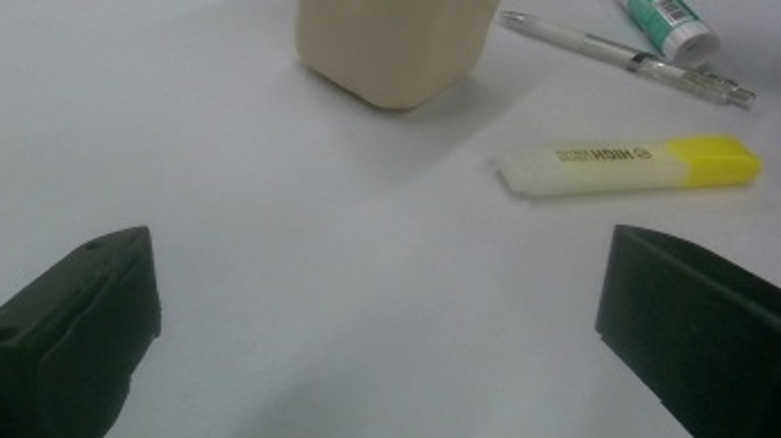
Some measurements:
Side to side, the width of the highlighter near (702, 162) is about 2.2 cm.
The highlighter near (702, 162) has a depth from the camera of 21.8 cm.
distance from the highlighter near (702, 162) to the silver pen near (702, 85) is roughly 9.3 cm
